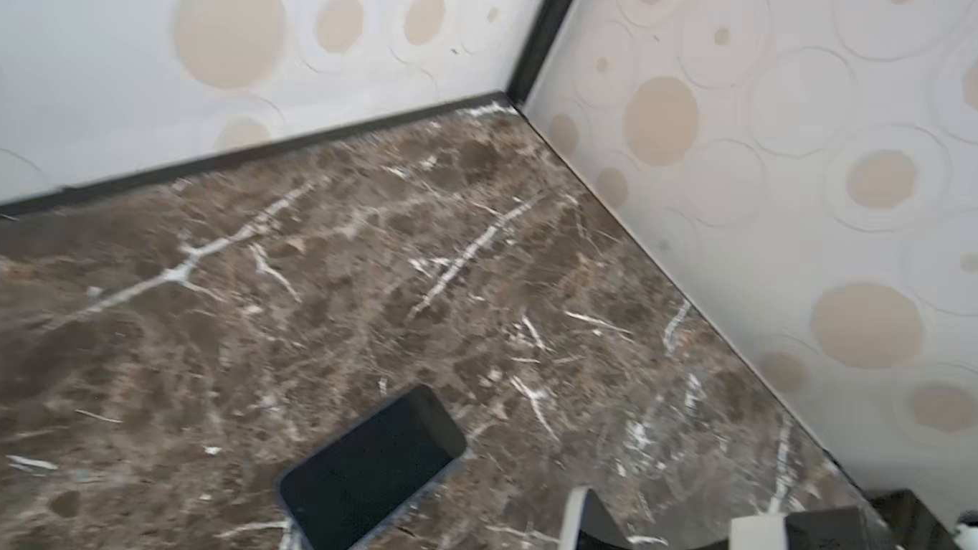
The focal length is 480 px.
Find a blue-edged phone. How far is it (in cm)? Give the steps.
Location: (361, 477)
Opposite edges: (297, 525), (451, 418)
Span in pixels = √((451 − 297)² + (525 − 418)²) = 188 px
Physical span ≈ 14.2 cm
Depth = focal length × physical span ÷ span in pixels = 480 × 14.2 ÷ 188 = 36.3 cm
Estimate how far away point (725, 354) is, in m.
0.597
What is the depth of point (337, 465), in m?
0.367
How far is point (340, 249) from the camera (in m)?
0.480
